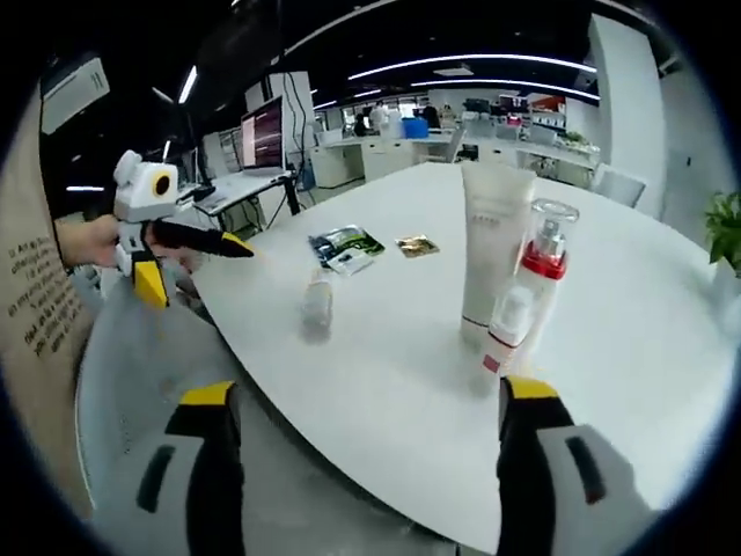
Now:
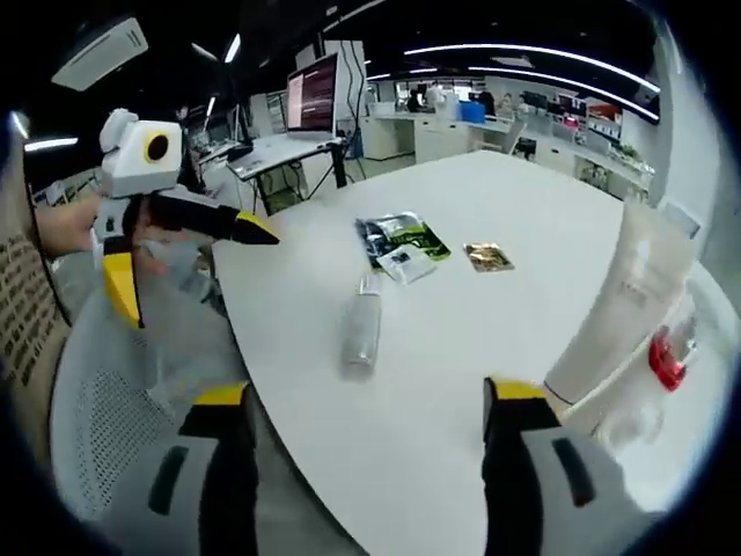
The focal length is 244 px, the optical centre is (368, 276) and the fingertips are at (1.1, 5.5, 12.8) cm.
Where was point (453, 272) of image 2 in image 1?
[387, 262]
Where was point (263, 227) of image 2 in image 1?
[242, 244]
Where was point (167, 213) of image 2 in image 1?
[168, 235]
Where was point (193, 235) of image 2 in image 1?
[188, 252]
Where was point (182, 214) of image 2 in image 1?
[180, 236]
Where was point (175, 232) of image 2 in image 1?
[173, 249]
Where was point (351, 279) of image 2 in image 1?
[307, 279]
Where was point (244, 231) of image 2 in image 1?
[228, 248]
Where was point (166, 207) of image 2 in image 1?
[167, 230]
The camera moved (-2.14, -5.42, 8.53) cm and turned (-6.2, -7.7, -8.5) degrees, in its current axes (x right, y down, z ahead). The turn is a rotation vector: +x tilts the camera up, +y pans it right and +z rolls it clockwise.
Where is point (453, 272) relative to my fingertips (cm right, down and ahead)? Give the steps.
Same point in image 1: (387, 262)
Lens distortion: small
With the camera's turn undone = (387, 262) rotated by (6.2, 7.7, 8.5) degrees = (425, 240)
Shift in y = 240 - 272 = -32 px
Pixels from centre = 240 - 276 = -36 px
Depth = (focal length * move down - pixels from centre * move ahead) / shift = (244 * (-5.42) - (-36) * 8.53) / (-32) = (-1322.48 - (-307.08)) / (-32) = -1015.4 / (-32) = 31.7 cm
Right of the camera ≈ 11.4 cm
Down from the camera ≈ -0.5 cm
Offset = (right, down, depth) - fingertips = (11.4, -0.5, 31.7) - (1.1, 5.5, 12.8) = (10.3, -6.0, 18.9) cm
Is that point where the fingertips would close? no
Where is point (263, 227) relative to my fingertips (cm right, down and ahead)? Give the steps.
Same point in image 1: (242, 244)
Lens distortion: too large to triangulate
Depth ≈ 20.7 cm
Right of the camera ≈ -9.7 cm
Down from the camera ≈ -4.5 cm
Offset = (right, down, depth) - fingertips = (-9.7, -4.5, 20.7) - (1.1, 5.5, 12.8) = (-10.8, -10.0, 7.9) cm
Is that point where the fingertips would close? no
